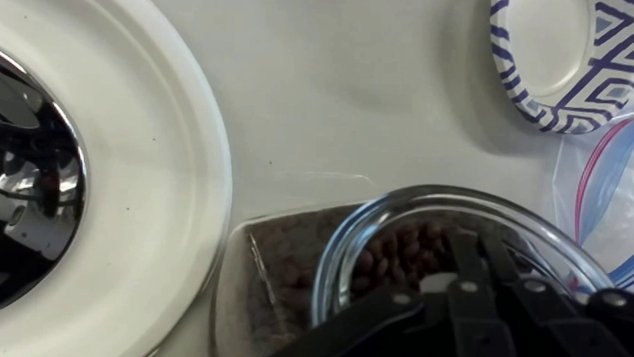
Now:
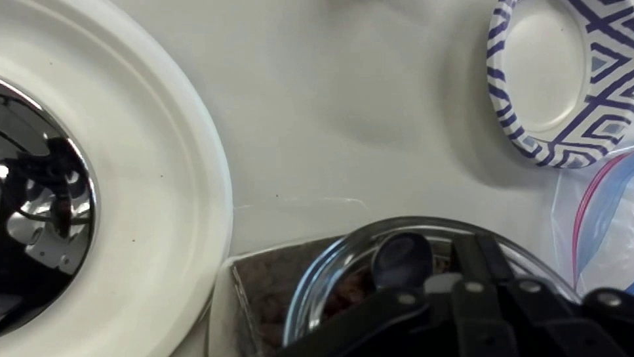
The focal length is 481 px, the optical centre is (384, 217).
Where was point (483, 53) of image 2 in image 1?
[486, 10]
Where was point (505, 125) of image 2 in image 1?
[508, 87]
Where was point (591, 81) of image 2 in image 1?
[595, 43]
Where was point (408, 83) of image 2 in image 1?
[410, 45]
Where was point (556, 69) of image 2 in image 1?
[561, 30]
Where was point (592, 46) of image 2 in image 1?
[597, 6]
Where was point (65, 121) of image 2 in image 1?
[49, 83]
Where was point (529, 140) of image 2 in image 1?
[533, 104]
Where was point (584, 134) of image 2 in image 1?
[588, 98]
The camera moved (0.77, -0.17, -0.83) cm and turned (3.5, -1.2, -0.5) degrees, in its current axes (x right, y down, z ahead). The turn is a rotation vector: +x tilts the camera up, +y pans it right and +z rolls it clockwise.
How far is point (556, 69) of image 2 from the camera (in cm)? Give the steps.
In image 1: (561, 30)
Lens distortion: small
Corrected for the turn = (561, 30) rotated by (-3.5, 1.2, 0.5) degrees = (570, 63)
Disparity in x = 570 − 556 = 14 px
Pixels from centre = 570 − 384 = 186 px
Depth = (focal length × move right − pixels from centre × move ahead) ÷ disparity = (481 × 0.77 − 186 × (-0.83)) ÷ 14 = (370.37 − (-154.38)) ÷ 14 = 524.75 ÷ 14 = 37.5 cm
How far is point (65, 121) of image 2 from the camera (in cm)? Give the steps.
In image 1: (49, 83)
Lens distortion: small
Corrected for the turn = (49, 83) rotated by (-3.5, 1.2, 0.5) degrees = (70, 113)
Disparity in y = 113 − 121 = -8 px, too small to triangulate
Depth by eye ≈ 23.4 cm
